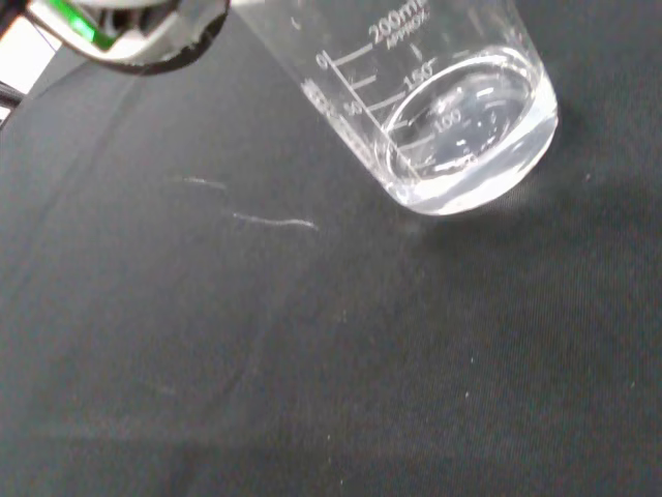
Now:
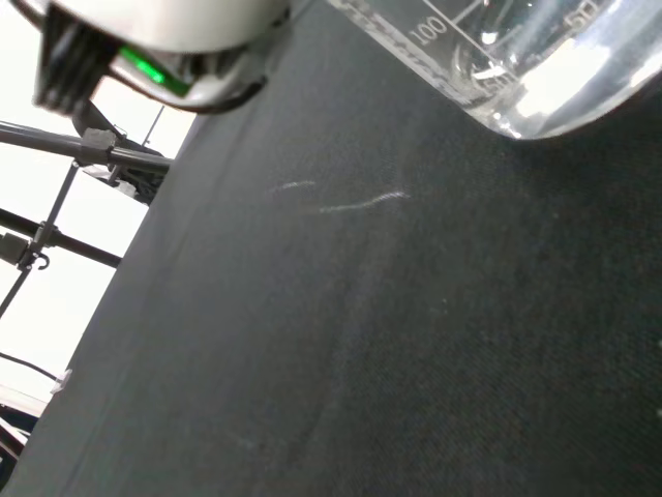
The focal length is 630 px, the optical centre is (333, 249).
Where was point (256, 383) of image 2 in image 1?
[173, 345]
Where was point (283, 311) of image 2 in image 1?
[199, 291]
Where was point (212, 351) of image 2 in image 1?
[117, 311]
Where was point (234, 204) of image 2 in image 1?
[127, 176]
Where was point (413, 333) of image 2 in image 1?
[320, 330]
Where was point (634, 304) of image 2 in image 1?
[460, 338]
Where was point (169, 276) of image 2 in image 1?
[42, 227]
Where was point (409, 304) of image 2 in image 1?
[317, 309]
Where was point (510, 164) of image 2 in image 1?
[396, 230]
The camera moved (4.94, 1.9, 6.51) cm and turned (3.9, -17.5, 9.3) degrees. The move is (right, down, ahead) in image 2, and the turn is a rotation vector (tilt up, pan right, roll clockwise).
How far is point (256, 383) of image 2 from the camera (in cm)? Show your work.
Match in image 1: (173, 345)
Lens distortion: small
Corrected for the turn = (173, 345) rotated by (-3.9, 17.5, -9.3) degrees = (388, 395)
Parallax in x = 388 - 256 = 132 px
Pixels from centre = 388 - 333 = 55 px
Depth = (focal length * move right - pixels from centre * move ahead) / parallax = (630 * 4.94 - 55 * 6.51) / 132 = (3112.2 - 358.05) / 132 = 2754.15 / 132 = 20.9 cm
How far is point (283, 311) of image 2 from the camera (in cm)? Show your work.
Match in image 1: (199, 291)
Lens distortion: small
Corrected for the turn = (199, 291) rotated by (-3.9, 17.5, -9.3) degrees = (405, 339)
Parallax in x = 405 - 283 = 122 px
Pixels from centre = 405 - 333 = 72 px
Depth = (focal length * move right - pixels from centre * move ahead) / parallax = (630 * 4.94 - 72 * 6.51) / 122 = (3112.2 - 468.72) / 122 = 2643.48 / 122 = 21.7 cm
